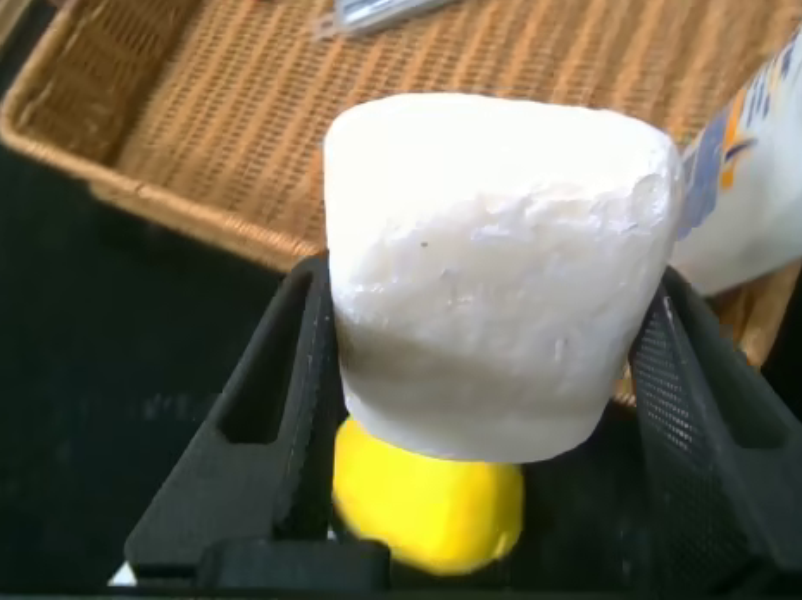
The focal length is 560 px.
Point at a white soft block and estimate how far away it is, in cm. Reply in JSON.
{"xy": [494, 254], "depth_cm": 9.9}
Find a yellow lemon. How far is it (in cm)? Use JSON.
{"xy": [428, 507], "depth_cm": 20.0}
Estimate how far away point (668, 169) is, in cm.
9.7
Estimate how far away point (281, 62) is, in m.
0.35
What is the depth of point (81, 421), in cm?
31.5
